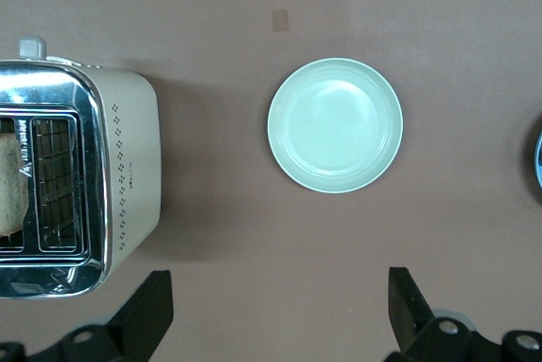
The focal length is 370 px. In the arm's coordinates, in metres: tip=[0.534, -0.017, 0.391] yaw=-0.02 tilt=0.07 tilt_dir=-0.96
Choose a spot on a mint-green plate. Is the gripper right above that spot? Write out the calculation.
Mint-green plate: at (335, 124)
Where the gripper would land: (288, 143)
Gap right in the image: about 0.072 m
Gap up in the image: about 0.025 m
Image right, in the arm's axes = (cos(yaw), sin(yaw)) = (cos(-0.02), sin(-0.02)) = (1.000, -0.020)
Image up, in the arm's axes = (-sin(yaw), cos(yaw)) = (0.020, 1.000)
Move = gap right * image right + gap up * image up = 0.072 * (1.000, -0.020) + 0.025 * (0.020, 1.000) = (0.072, 0.024) m
Target = tip + move = (0.534, -0.017) + (0.072, 0.024) = (0.606, 0.007) m
Distance to move = sqrt(0.072^2 + 0.024^2) = 0.076 m
Lined up (within 0.02 m)? 0.076 >= 0.02, so no
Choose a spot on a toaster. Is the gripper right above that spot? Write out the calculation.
Toaster: at (80, 155)
Where the gripper would land: (288, 143)
Gap right in the image: about -0.207 m
Gap up in the image: about 0.020 m, after correcting for the viewing angle (in raw pixels, the point is below the landing spot)
Image right, in the arm's axes = (cos(yaw), sin(yaw)) = (cos(-0.02), sin(-0.02)) = (1.000, -0.020)
Image up, in the arm's axes = (-sin(yaw), cos(yaw)) = (0.020, 1.000)
Move = gap right * image right + gap up * image up = -0.207 * (1.000, -0.020) + 0.020 * (0.020, 1.000) = (-0.207, 0.024) m
Target = tip + move = (0.534, -0.017) + (-0.207, 0.024) = (0.327, 0.007) m
Distance to move = sqrt((-0.207)^2 + 0.024^2) = 0.208 m
Lined up (within 0.02 m)? 0.208 >= 0.02, so no
